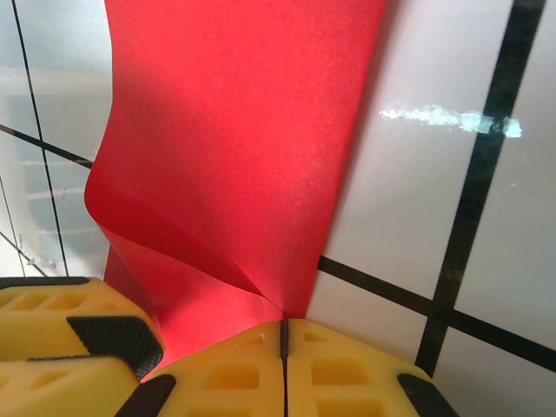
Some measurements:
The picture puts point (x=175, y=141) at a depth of 0.102 m.
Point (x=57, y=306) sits 0.104 m from the camera.
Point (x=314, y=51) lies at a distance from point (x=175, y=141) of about 0.051 m.
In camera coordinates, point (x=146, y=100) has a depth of 0.106 m.
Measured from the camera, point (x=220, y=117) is 0.088 m away.
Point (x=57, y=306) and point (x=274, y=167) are 0.080 m apart.
